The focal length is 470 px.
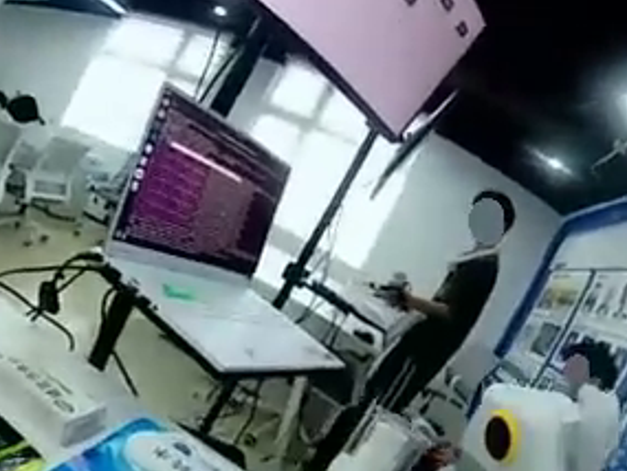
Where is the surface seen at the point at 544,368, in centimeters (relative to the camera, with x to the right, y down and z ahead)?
(166.2, 79.0, 287.7)

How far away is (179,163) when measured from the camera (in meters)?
0.627

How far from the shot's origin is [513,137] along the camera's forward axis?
3.875m

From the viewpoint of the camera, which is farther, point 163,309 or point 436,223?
point 436,223

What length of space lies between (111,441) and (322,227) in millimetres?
1232

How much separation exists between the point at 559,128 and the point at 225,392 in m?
3.271

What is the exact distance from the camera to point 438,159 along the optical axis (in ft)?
14.492

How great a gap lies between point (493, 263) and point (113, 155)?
398.2cm

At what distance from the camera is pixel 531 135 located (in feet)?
11.989

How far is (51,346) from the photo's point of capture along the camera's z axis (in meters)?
0.481

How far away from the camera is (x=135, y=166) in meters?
0.562

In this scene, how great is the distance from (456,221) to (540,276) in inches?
37.99

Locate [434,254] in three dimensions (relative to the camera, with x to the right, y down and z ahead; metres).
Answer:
(1.142, 0.131, 4.285)

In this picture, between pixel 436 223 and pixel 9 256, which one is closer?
pixel 9 256

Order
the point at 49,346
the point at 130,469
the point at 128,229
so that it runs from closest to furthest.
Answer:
the point at 130,469 → the point at 49,346 → the point at 128,229

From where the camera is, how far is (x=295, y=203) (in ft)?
15.273

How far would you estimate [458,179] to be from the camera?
14.356ft

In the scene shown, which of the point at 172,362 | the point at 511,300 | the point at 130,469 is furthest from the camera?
the point at 511,300

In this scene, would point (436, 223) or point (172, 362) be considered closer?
point (172, 362)

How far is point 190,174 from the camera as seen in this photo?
652 mm

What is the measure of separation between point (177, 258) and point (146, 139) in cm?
19.0

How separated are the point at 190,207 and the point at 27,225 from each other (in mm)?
3619

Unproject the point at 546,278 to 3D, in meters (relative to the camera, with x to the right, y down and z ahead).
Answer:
(2.166, 0.252, 3.892)
